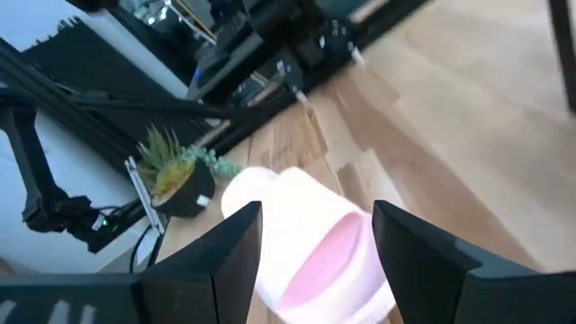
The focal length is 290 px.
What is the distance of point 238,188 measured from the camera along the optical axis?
342 millimetres

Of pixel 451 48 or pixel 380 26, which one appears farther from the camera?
pixel 380 26

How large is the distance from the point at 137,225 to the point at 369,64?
1.809ft

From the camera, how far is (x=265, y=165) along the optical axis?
0.42m

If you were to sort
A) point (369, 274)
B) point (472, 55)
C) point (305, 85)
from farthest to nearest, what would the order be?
point (305, 85), point (472, 55), point (369, 274)

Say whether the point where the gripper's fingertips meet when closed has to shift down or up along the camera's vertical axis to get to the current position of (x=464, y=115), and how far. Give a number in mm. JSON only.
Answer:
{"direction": "up", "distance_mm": 59}

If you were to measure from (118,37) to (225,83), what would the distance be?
263.7 centimetres

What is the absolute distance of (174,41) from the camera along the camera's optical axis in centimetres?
316.1

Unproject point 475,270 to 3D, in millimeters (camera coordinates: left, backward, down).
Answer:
(-37, -60, 22)

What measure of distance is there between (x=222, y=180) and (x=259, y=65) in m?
0.39

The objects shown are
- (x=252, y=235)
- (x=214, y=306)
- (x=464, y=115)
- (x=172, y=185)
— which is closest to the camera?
(x=214, y=306)

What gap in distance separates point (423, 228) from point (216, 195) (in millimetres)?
404

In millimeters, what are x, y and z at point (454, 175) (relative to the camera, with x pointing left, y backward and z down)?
(-120, -219, 10)

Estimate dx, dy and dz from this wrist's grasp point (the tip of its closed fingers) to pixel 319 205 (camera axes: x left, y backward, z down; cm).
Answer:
(-0.8, -10.4, 1.3)

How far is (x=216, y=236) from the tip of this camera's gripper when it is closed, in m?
0.04

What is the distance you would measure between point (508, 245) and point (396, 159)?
0.12 m

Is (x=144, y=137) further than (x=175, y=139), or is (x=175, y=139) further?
(x=144, y=137)

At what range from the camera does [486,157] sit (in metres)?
0.21

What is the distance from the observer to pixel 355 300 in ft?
0.65

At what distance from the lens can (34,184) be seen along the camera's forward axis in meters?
0.56

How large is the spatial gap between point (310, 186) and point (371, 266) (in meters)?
0.07

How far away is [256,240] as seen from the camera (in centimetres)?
9.1

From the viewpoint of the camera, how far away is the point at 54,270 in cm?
296.0

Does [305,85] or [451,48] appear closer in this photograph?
[451,48]

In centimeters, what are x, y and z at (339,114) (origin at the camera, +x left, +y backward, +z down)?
(-6.0, -38.1, -6.2)

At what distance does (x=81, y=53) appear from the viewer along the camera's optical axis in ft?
7.90

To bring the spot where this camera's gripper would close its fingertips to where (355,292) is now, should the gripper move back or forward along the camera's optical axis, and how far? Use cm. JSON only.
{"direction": "forward", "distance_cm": 9.1}
